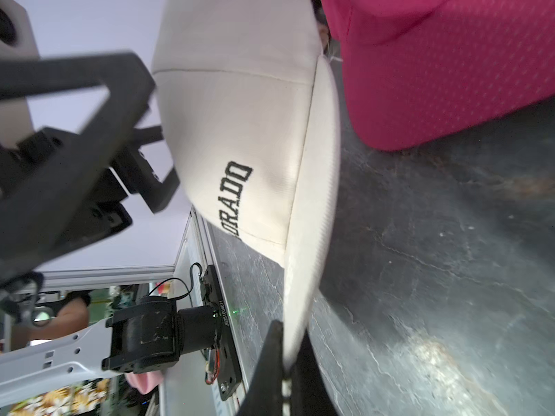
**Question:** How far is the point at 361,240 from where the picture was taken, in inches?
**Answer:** 7.4 in

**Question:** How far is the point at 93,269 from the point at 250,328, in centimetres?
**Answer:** 58.5 cm

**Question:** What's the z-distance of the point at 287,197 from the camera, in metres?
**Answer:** 0.109 m

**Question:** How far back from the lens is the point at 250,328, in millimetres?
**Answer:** 326 mm

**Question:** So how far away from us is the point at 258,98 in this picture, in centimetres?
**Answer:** 10.8 cm

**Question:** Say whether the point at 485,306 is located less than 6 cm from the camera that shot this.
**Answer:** No

